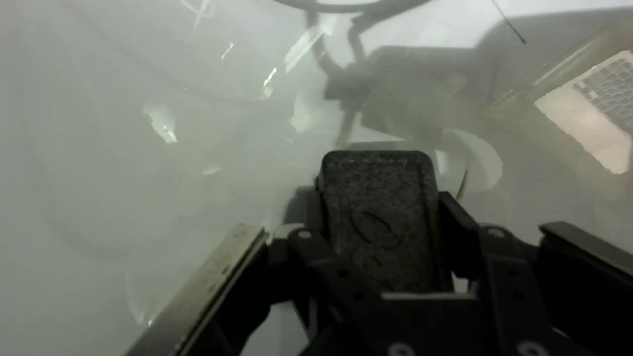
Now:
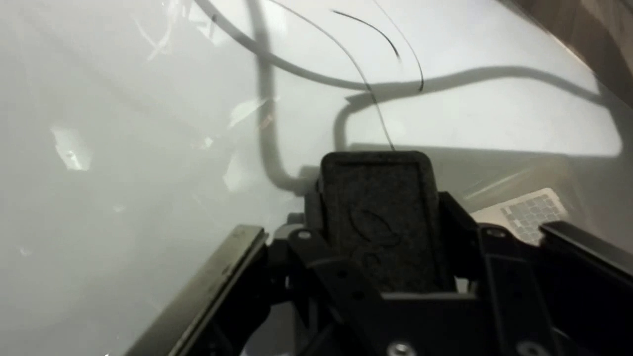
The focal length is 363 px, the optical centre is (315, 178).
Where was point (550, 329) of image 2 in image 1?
on the gripper
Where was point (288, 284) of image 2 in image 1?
on the gripper
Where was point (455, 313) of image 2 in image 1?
on the gripper
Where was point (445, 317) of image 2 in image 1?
on the gripper
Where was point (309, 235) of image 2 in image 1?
on the gripper
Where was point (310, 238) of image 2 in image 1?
on the gripper
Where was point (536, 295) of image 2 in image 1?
on the gripper
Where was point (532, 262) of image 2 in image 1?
on the gripper
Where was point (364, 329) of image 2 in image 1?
on the gripper
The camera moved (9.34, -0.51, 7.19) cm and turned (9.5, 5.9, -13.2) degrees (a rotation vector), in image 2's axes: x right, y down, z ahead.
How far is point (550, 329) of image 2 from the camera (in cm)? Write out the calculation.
Same point in image 1: it moves with the camera, so can't triangulate
Estimated depth ~ 7.6 cm
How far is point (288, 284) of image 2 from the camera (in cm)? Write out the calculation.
Same point in image 1: it moves with the camera, so can't triangulate
Estimated depth ~ 12.1 cm
